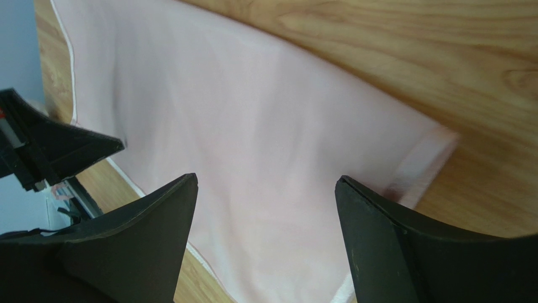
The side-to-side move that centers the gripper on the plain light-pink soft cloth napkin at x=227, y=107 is 3.1 cm to the left.
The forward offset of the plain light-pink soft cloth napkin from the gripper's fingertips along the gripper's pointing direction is 8.8 cm.
